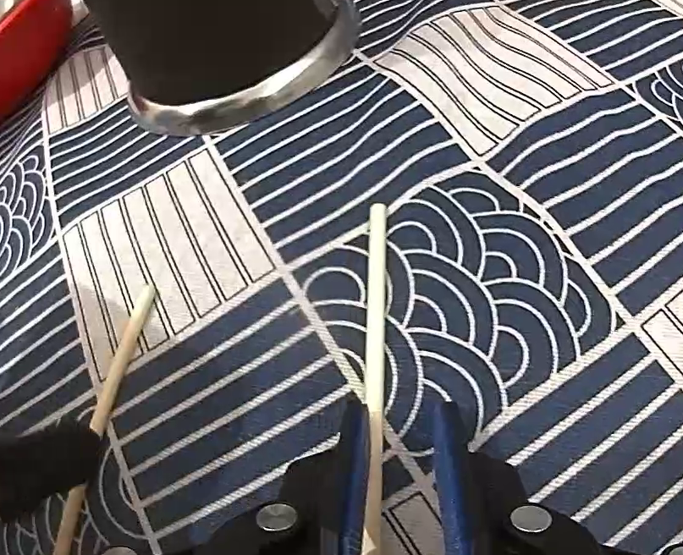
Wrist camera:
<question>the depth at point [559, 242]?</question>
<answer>5.8 in</answer>
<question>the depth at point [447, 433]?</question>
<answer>4.2 in</answer>
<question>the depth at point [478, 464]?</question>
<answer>3.6 in</answer>
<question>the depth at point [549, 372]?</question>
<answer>5.0 in</answer>
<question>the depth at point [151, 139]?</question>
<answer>8.5 in</answer>
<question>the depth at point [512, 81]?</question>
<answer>7.2 in</answer>
